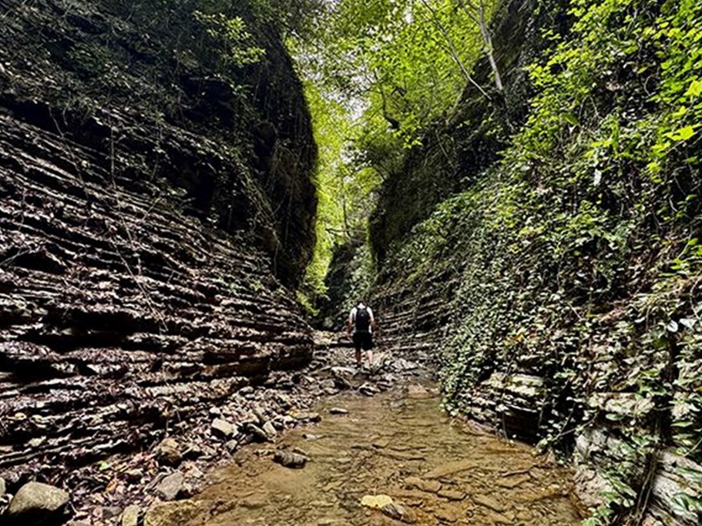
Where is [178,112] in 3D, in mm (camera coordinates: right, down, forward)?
(-4126, -3640, 9250)

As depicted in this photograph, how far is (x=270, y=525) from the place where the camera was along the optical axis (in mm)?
3162

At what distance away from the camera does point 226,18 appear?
1065 centimetres

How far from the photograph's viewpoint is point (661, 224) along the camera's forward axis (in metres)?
3.60

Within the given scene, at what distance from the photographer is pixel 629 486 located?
265 centimetres

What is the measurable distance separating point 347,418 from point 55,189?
18.6ft

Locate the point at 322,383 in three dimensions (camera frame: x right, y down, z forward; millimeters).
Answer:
(-644, 2893, 8905)

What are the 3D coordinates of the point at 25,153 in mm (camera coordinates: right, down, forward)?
(-4586, -1553, 5600)

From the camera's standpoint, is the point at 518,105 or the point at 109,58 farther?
the point at 518,105

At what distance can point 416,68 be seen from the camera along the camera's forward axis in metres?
16.6

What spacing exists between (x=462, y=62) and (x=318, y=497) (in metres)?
17.8

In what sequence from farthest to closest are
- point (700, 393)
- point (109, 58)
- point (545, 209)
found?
point (109, 58)
point (545, 209)
point (700, 393)

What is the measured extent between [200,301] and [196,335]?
844 mm

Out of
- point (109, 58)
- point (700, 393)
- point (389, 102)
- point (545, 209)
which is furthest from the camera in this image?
point (389, 102)

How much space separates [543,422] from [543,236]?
2.93 m

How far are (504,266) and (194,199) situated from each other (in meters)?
6.98

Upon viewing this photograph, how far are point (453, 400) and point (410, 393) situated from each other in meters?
1.84

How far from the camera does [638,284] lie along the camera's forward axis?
3.66 metres

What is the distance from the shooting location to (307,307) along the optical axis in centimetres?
1589

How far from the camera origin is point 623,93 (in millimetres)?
5375

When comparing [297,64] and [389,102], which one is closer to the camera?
[297,64]

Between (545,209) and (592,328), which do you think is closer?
(592,328)

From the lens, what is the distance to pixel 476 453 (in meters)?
4.43
